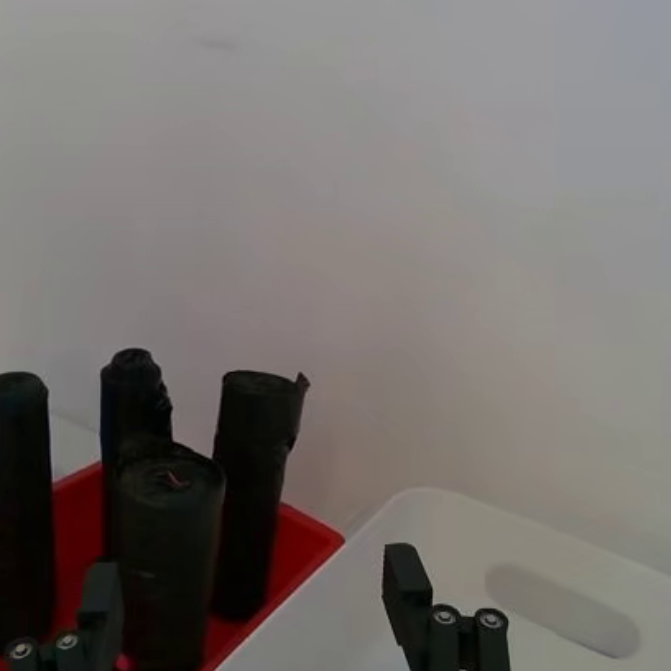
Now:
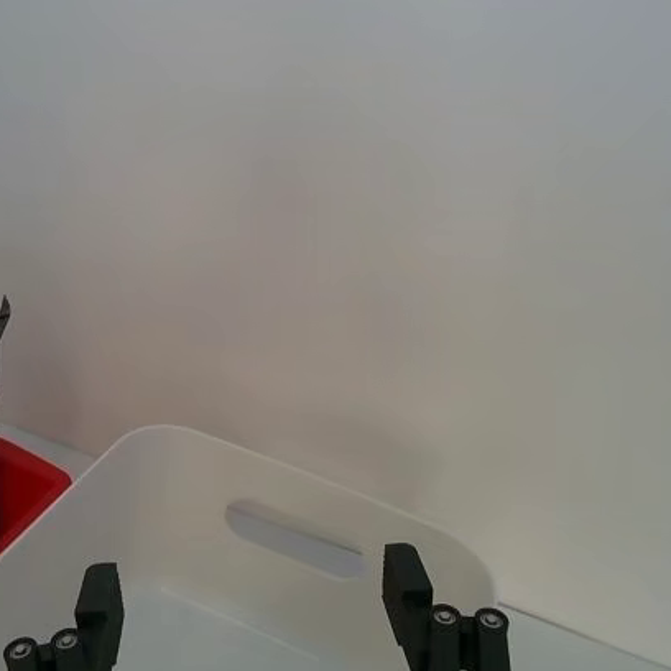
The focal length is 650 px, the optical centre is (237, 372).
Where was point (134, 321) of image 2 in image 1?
[391, 406]
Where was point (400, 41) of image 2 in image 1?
[668, 160]
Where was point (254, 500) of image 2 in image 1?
[523, 568]
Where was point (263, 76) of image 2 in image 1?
[535, 194]
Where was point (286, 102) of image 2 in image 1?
[556, 214]
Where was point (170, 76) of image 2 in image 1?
[448, 197]
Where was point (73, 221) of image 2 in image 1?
[345, 318]
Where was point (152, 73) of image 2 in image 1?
[432, 196]
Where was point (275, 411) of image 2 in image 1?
[526, 497]
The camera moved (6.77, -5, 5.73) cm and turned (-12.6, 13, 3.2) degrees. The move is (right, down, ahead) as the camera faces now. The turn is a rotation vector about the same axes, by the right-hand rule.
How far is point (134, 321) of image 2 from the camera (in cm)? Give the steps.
Match in image 1: (391, 406)
Lens distortion: small
Corrected for the turn = (391, 406) rotated by (12.6, -13, -3.2) degrees = (239, 258)
Parallax in x = 239 - 134 = 105 px
Pixels from centre = 239 - 237 = 2 px
Depth = (focal length * move right - pixels from centre * move ahead) / parallax = (650 * 6.77 - 2 * 5.73) / 105 = (4400.5 - 11.46) / 105 = 4389.04 / 105 = 41.8 cm
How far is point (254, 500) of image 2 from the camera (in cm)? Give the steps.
Match in image 1: (523, 568)
Lens distortion: small
Corrected for the turn = (523, 568) rotated by (12.6, -13, -3.2) degrees = (359, 401)
Parallax in x = 359 - 254 = 105 px
Pixels from centre = 359 - 237 = 122 px
Depth = (focal length * move right - pixels from centre * move ahead) / parallax = (650 * 6.77 - 122 * 5.73) / 105 = (4400.5 - 699.06) / 105 = 3701.44 / 105 = 35.3 cm
